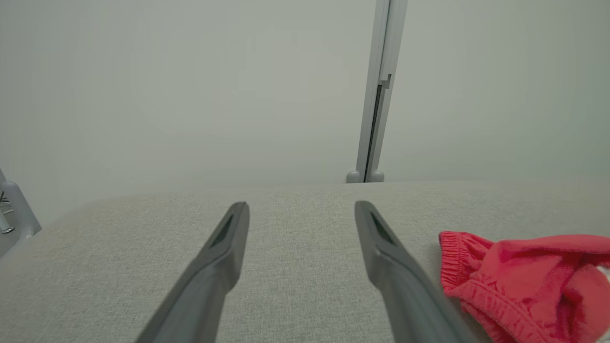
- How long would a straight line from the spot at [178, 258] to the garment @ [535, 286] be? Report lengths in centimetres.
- 31.2 cm.
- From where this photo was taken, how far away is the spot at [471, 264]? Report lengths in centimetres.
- 22.3 cm.
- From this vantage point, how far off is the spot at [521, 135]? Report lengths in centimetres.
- 77.6 cm.
